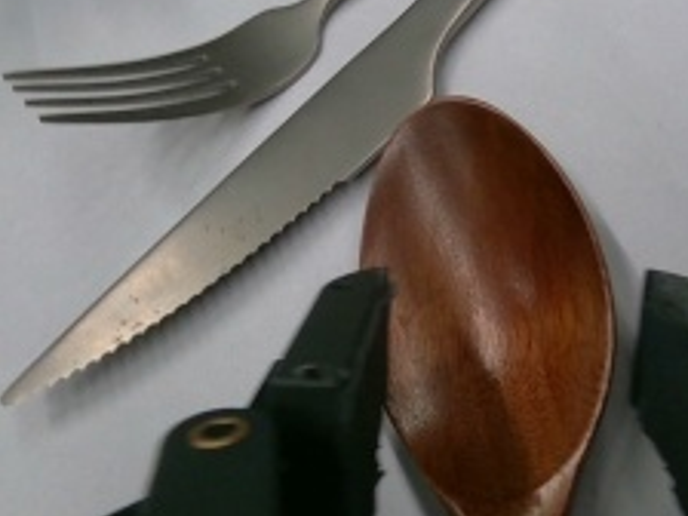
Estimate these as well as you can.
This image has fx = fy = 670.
[request] The brown wooden spoon @ (x=489, y=253) vs the knife @ (x=262, y=210): is the first one farther from the camera? Yes or no?
[reply] No
[request] Point (x=360, y=198) and point (x=612, y=253): which is further from the camera? Tell me briefly.
[reply] Point (x=360, y=198) is farther.
[request] Which would the camera see as farther away: point (x=529, y=26) or point (x=560, y=499)? Tell me briefly.
[reply] Point (x=529, y=26) is the more distant one.
[request] Tell me if point (x=400, y=228) is farther away than point (x=655, y=69). Yes or no?
[reply] No
[request] Give me the range from the camera to point (x=287, y=44). Tell me briefly.
[reply] Close to 15.6 cm.
